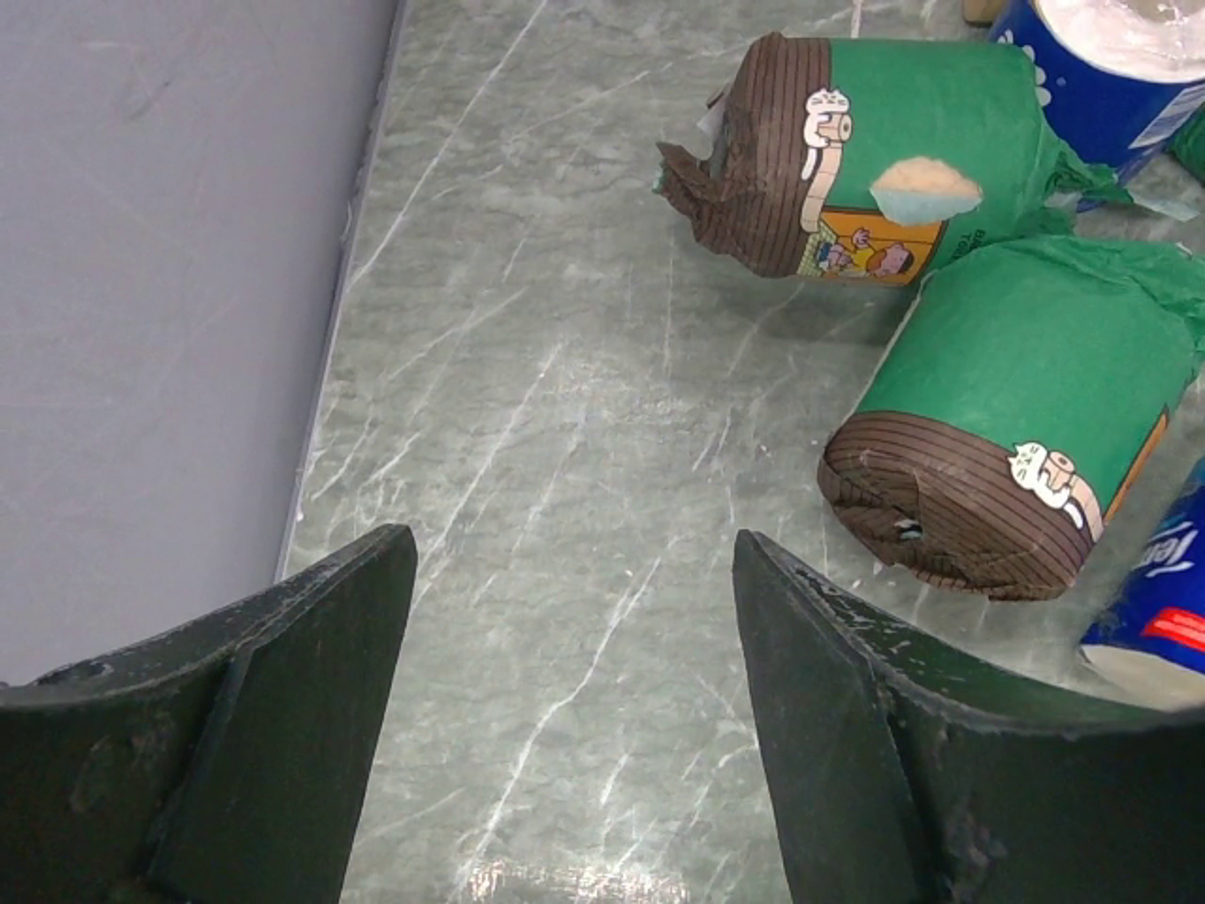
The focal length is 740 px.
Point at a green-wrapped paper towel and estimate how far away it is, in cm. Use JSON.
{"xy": [1006, 424], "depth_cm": 27.9}
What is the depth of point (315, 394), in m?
0.420
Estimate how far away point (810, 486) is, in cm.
38.2
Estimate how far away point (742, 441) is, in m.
0.390
